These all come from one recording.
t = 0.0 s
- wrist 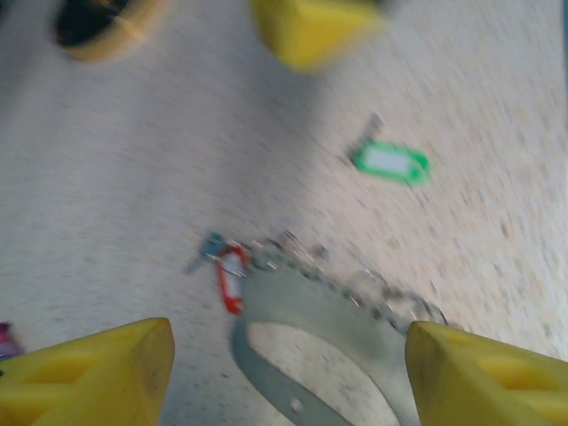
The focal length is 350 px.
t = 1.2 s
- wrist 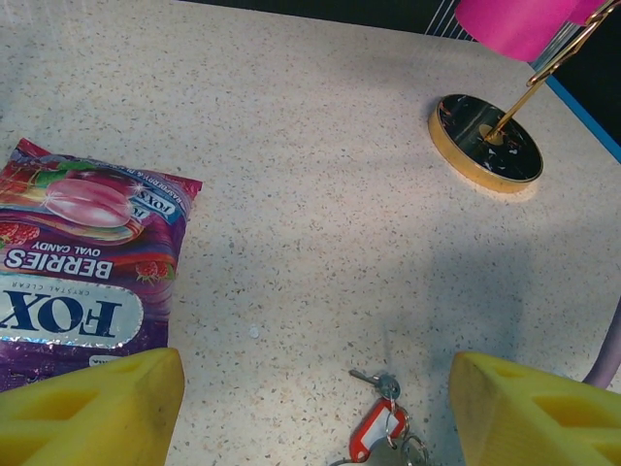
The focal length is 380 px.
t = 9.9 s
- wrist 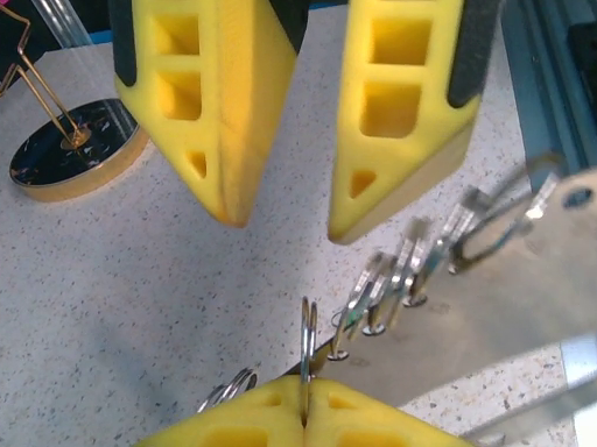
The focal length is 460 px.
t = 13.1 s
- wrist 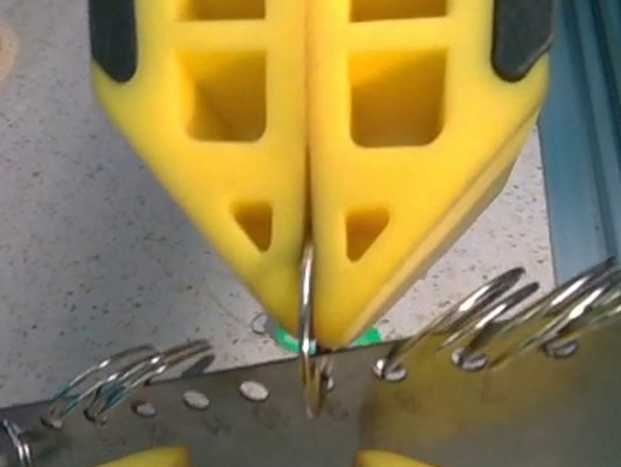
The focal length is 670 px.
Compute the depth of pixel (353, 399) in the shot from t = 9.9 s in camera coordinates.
3.1 inches.

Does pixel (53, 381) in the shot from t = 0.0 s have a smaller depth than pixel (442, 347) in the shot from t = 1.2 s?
Yep.

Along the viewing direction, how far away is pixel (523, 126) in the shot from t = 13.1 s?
2.9 inches.

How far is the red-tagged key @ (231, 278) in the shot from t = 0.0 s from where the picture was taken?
9.6 inches.

